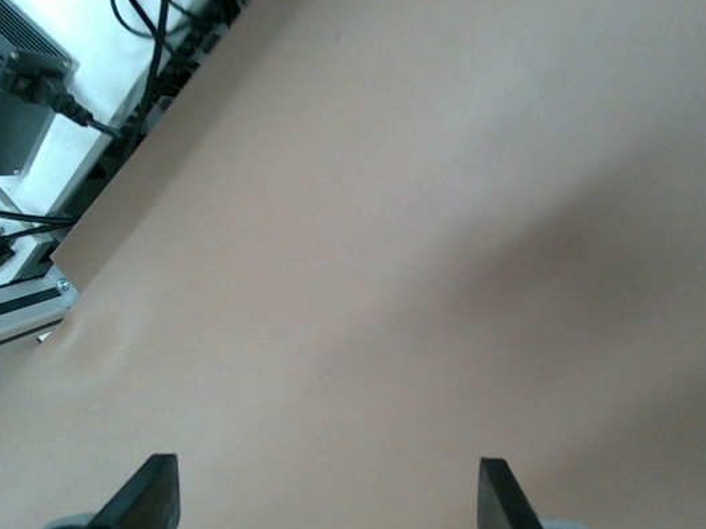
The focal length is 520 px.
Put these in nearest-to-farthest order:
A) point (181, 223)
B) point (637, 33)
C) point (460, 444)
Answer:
point (637, 33)
point (460, 444)
point (181, 223)

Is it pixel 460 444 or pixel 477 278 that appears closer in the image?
pixel 477 278

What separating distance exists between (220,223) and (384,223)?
13.5 centimetres

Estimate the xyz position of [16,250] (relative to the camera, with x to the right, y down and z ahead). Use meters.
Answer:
(-0.308, -0.013, 0.476)

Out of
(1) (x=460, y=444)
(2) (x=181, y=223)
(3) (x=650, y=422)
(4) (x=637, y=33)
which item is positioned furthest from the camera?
(2) (x=181, y=223)

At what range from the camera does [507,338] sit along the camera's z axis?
36.3 centimetres

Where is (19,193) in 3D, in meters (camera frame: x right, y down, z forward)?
(-0.300, -0.064, 0.470)

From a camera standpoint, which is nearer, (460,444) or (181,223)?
(460,444)

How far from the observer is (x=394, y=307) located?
1.260 ft

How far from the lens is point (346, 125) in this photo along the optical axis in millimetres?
367

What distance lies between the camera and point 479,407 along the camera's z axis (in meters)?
0.379

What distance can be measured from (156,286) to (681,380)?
16.05 inches

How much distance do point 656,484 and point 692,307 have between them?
0.132m

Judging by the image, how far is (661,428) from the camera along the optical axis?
34.2 cm

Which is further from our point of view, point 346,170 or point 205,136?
point 205,136

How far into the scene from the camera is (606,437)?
355 millimetres

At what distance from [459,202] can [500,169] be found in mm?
35

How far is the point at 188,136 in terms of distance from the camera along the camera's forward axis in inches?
15.97

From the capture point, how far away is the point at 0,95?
1.290ft

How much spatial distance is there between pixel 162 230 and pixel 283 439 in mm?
203

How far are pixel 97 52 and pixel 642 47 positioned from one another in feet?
1.279

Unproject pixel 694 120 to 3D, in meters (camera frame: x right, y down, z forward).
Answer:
(0.204, -0.086, 0.302)

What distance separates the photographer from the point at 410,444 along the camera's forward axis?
1.323 feet
